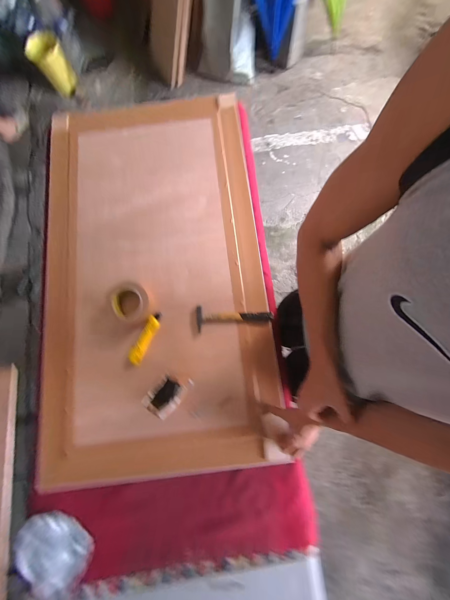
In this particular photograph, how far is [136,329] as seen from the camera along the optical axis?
589 mm

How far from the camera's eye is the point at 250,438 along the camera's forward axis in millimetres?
535

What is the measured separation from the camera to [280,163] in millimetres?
1548

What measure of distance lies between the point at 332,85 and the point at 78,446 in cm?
267.2

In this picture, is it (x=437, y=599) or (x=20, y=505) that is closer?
(x=20, y=505)

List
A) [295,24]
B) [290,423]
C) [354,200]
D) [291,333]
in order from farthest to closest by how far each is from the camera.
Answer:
[295,24] > [291,333] > [290,423] > [354,200]

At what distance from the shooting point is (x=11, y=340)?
151.6 centimetres

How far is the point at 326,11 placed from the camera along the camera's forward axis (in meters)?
1.634

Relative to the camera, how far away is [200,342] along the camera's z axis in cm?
58.6

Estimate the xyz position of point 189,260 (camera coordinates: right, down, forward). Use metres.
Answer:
(-0.103, -0.116, 0.623)

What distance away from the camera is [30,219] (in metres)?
1.640

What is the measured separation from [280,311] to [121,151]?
0.723 meters

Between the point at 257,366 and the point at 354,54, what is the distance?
263.3 cm

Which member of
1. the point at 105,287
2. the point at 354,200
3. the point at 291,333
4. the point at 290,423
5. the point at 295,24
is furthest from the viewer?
the point at 295,24

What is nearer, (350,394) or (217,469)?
(350,394)

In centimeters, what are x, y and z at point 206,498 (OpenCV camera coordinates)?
(-4.9, 52.2, 56.4)

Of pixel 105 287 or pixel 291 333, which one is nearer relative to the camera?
pixel 105 287

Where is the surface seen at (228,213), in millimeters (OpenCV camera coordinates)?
(12, -267, 657)

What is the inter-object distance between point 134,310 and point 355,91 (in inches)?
92.08

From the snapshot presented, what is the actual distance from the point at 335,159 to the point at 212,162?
1320 millimetres

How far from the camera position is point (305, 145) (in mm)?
1569

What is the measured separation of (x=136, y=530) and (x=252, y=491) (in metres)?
0.301

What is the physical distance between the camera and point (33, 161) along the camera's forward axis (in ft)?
5.388
